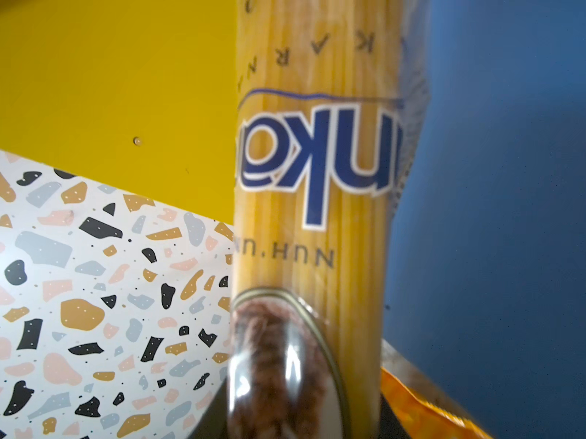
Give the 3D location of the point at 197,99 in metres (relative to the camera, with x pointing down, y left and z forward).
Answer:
(-0.087, 0.074, 0.192)

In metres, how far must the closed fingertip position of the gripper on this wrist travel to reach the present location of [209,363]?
0.556

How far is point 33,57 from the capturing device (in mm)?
151

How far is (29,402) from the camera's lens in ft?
1.429

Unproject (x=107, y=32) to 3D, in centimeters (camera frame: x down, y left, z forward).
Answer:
(-11.5, 12.1, 16.2)

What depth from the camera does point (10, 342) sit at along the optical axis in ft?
1.340

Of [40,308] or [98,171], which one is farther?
[40,308]

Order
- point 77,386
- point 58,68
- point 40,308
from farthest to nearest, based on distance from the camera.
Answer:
point 77,386, point 40,308, point 58,68

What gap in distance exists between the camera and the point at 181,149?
0.639 feet

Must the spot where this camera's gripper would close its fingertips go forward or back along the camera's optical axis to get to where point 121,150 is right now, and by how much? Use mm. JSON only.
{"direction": "forward", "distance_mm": 84}

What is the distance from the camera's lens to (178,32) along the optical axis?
17.7 cm

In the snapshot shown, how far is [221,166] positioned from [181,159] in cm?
3.1

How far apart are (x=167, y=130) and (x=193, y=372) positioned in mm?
533

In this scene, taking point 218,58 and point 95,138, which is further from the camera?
point 218,58

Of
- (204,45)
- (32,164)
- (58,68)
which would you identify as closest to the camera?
(58,68)

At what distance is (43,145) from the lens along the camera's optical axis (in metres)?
0.161

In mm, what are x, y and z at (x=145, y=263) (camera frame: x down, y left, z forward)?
(76, 271, 462)

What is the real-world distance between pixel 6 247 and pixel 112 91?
0.397 m

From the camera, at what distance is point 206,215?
21.5 cm

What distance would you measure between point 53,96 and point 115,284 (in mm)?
383

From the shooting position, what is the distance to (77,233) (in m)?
0.413

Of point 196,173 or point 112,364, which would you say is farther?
point 112,364

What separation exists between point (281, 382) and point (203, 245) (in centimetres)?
48.1

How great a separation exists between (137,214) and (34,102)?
0.313m

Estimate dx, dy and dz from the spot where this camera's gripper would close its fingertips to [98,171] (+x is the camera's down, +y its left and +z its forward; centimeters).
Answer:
(-8.1, 13.8, 8.1)

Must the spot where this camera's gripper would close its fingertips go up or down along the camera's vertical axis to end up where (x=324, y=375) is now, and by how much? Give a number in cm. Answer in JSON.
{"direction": "up", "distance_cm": 2.1}

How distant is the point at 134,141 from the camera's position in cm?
18.0
